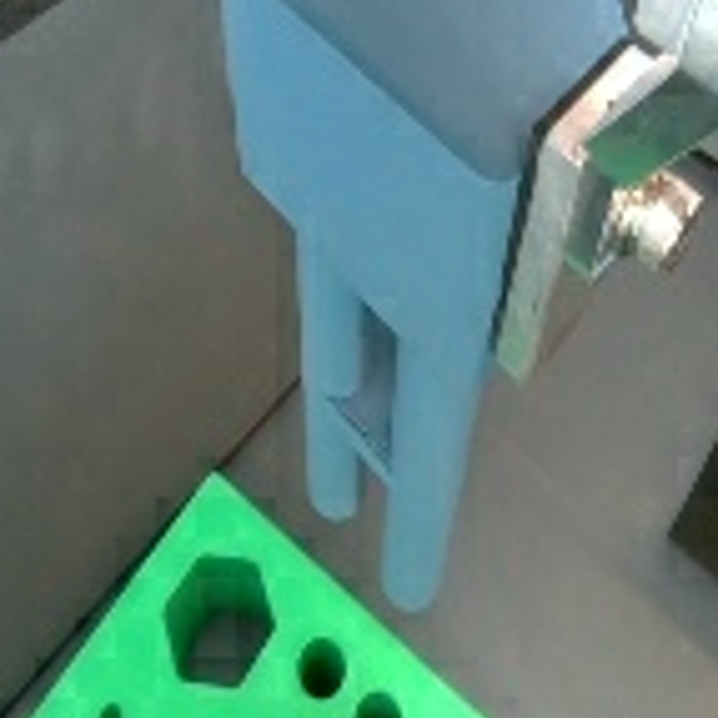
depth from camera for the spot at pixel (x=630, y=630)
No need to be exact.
42cm

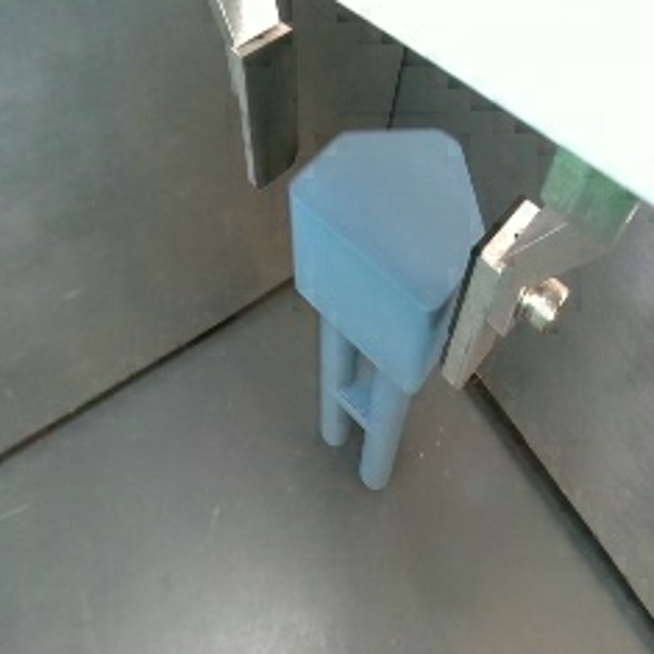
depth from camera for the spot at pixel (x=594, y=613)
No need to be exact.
23cm

